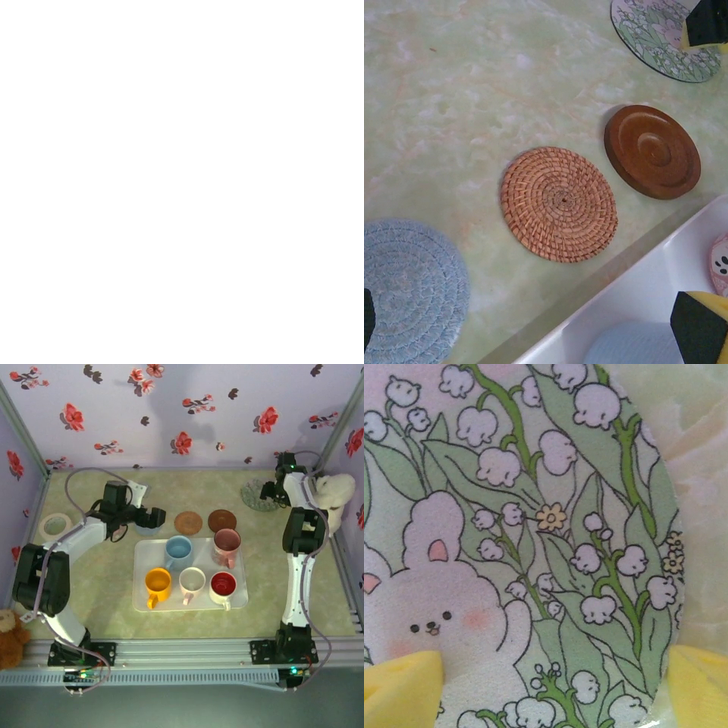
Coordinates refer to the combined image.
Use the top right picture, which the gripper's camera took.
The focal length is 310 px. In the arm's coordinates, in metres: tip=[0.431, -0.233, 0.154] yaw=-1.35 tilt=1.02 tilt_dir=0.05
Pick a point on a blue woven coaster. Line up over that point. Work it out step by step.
Blue woven coaster: at (383, 292)
Spot straight below the gripper: (467, 321)
Offset right in the picture ~ -0.056 m
Offset up in the picture ~ 0.015 m
Picture right, in the arm's axes = (cos(yaw), sin(yaw)) = (cos(-1.35), sin(-1.35)) = (0.219, -0.976)
Picture up, in the arm's axes = (-sin(yaw), cos(yaw)) = (0.976, 0.219)
Move = offset right * picture right + offset up * picture up = -0.056 * (0.219, -0.976) + 0.015 * (0.976, 0.219) = (0.002, 0.058) m
Goal = tip + move = (0.431, -0.233) + (0.002, 0.058) = (0.433, -0.175) m
Length of the move = sqrt(0.002**2 + 0.058**2) = 0.058 m
Lined up before the move (within 0.02 m)? 0.058 >= 0.02, so no
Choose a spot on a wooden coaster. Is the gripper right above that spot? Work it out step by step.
Wooden coaster: at (652, 151)
Spot straight below the gripper: (467, 321)
Offset right in the picture ~ 0.177 m
Offset up in the picture ~ 0.171 m
Picture right, in the arm's axes = (cos(yaw), sin(yaw)) = (cos(-1.35), sin(-1.35)) = (0.219, -0.976)
Picture up, in the arm's axes = (-sin(yaw), cos(yaw)) = (0.976, 0.219)
Move = offset right * picture right + offset up * picture up = 0.177 * (0.219, -0.976) + 0.171 * (0.976, 0.219) = (0.206, -0.135) m
Goal = tip + move = (0.431, -0.233) + (0.206, -0.135) = (0.637, -0.368) m
Length of the move = sqrt(0.206**2 + (-0.135)**2) = 0.246 m
Lined up (within 0.02 m)? 0.246 >= 0.02, so no
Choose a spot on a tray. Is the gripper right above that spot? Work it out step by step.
Tray: at (644, 292)
Spot straight below the gripper: (467, 321)
Offset right in the picture ~ 0.143 m
Offset up in the picture ~ 0.027 m
Picture right, in the arm's axes = (cos(yaw), sin(yaw)) = (cos(-1.35), sin(-1.35)) = (0.219, -0.976)
Picture up, in the arm's axes = (-sin(yaw), cos(yaw)) = (0.976, 0.219)
Move = offset right * picture right + offset up * picture up = 0.143 * (0.219, -0.976) + 0.027 * (0.976, 0.219) = (0.058, -0.134) m
Goal = tip + move = (0.431, -0.233) + (0.058, -0.134) = (0.489, -0.367) m
Length of the move = sqrt(0.058**2 + (-0.134)**2) = 0.146 m
Lined up (within 0.02 m)? 0.146 >= 0.02, so no
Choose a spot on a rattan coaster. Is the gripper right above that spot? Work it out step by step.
Rattan coaster: at (559, 203)
Spot straight below the gripper: (467, 321)
Offset right in the picture ~ 0.069 m
Offset up in the picture ~ 0.097 m
Picture right, in the arm's axes = (cos(yaw), sin(yaw)) = (cos(-1.35), sin(-1.35)) = (0.219, -0.976)
Picture up, in the arm's axes = (-sin(yaw), cos(yaw)) = (0.976, 0.219)
Move = offset right * picture right + offset up * picture up = 0.069 * (0.219, -0.976) + 0.097 * (0.976, 0.219) = (0.110, -0.046) m
Goal = tip + move = (0.431, -0.233) + (0.110, -0.046) = (0.541, -0.279) m
Length of the move = sqrt(0.110**2 + (-0.046)**2) = 0.119 m
Lined up (within 0.02 m)? 0.119 >= 0.02, so no
